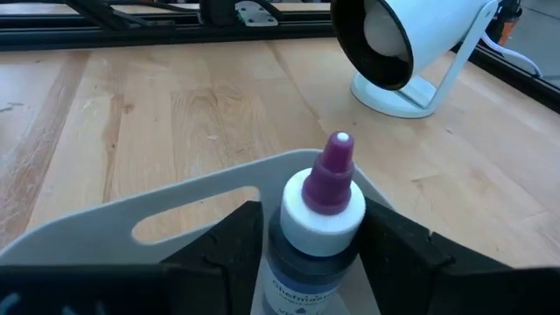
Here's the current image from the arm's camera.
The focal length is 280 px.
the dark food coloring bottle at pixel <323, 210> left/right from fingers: 0.2 cm right
